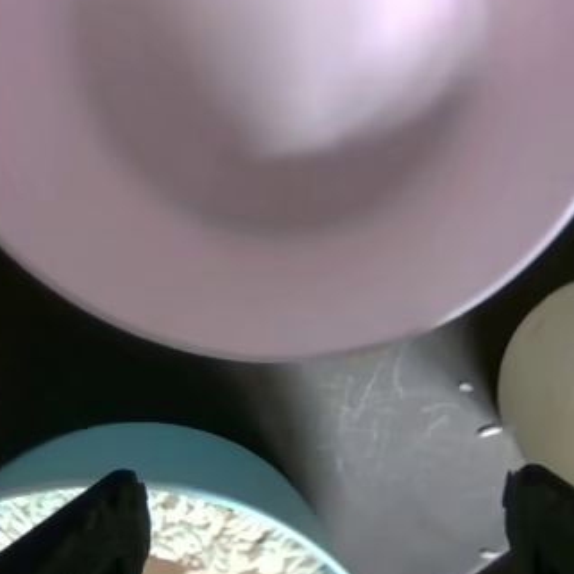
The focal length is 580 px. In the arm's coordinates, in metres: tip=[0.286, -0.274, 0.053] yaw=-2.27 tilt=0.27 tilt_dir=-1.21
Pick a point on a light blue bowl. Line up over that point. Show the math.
Light blue bowl: at (186, 462)
Going straight down, the gripper lands at: (287, 374)
Error right in the image ≈ -0.024 m
Error up in the image ≈ -0.009 m
Image right, in the arm's axes = (cos(yaw), sin(yaw)) = (cos(-2.27), sin(-2.27)) = (-0.644, -0.765)
Image up, in the arm's axes = (-sin(yaw), cos(yaw)) = (0.765, -0.644)
Move = error right × image right + error up × image up = -0.024 × (-0.644, -0.765) + (-0.009) × (0.765, -0.644) = (0.009, 0.024) m
Target = tip + move = (0.286, -0.274) + (0.009, 0.024) = (0.295, -0.250) m
Length of the move = √(0.009² + 0.024²) = 0.026 m
Lined up before the move (within 0.02 m)? 0.026 ≥ 0.02, so no
